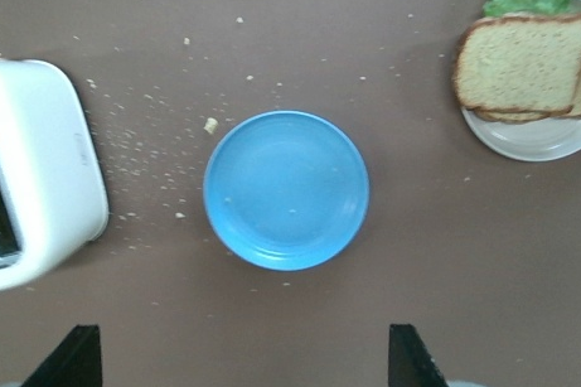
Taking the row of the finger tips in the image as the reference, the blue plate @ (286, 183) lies above it.
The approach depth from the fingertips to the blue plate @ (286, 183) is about 17.5in.
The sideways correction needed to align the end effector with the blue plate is 0.8in to the right.
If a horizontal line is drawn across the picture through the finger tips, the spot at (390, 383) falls below it.
